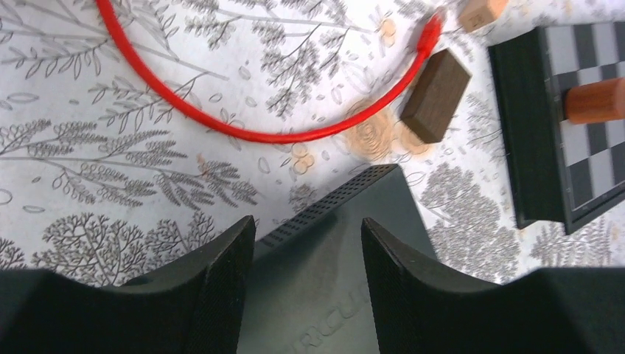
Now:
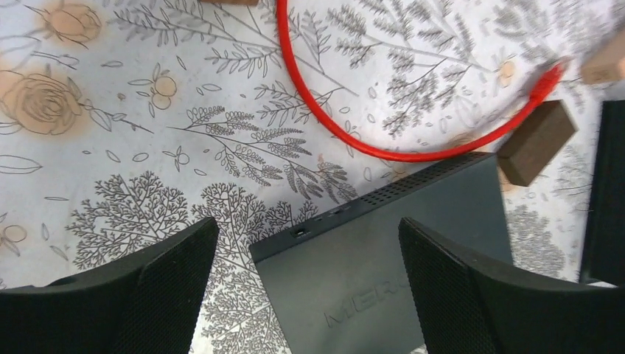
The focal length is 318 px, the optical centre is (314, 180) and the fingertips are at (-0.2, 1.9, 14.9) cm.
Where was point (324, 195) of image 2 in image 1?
[217, 201]
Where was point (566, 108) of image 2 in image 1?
[455, 56]
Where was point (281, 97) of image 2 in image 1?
[128, 96]
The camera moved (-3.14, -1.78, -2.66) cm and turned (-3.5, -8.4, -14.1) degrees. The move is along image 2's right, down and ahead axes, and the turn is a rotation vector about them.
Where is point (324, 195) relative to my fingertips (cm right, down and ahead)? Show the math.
Same point in image 1: (217, 201)
Lens distortion: small
With the camera's turn undone = (217, 201) rotated by (3.5, 8.4, 14.1) degrees = (266, 163)
Disparity in x = 266 - 324 = -58 px
Pixels from centre = 266 - 314 = -48 px
Depth = (focal length × move right - pixels from centre × move ahead) / disparity = (318 × (-3.14) - (-48) × (-2.66)) / (-58) = (-998.52 - 127.68) / (-58) = -1126.2 / (-58) = 19.4 cm
Right of the camera = (x - centre x) × depth / focal length = (324 - 314) × 19.4 / 318 = 0.6 cm
Down from the camera = (y - centre y) × depth / focal length = (195 - 180) × 19.4 / 318 = 0.9 cm
From the fingertips = (right, down, depth) - fingertips = (0.6, 0.9, 19.4) - (-0.2, 1.9, 14.9) = (0.8, -1.0, 4.5) cm
Would the fingertips close on that exact spot? no
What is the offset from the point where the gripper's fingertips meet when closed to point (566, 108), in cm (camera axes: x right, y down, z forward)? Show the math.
Same point in image 1: (455, 56)
Lens distortion: small
With the camera's turn undone = (455, 56) rotated by (3.5, 8.4, 14.1) degrees = (552, 70)
Disparity in y = 70 - 108 = -38 px
Pixels from centre = 70 - 180 = -110 px
Depth = (focal length × move down - pixels from centre × move ahead) / disparity = (318 × (-1.78) - (-110) × (-2.66)) / (-38) = (-566.04 - 292.6) / (-38) = -858.64 / (-38) = 22.6 cm
Right of the camera ≈ 18.2 cm
Down from the camera ≈ -5.2 cm
From the fingertips = (right, down, depth) - fingertips = (18.2, -5.2, 22.6) - (-0.2, 1.9, 14.9) = (18.4, -7.1, 7.7) cm
Would the fingertips close on that exact spot? no
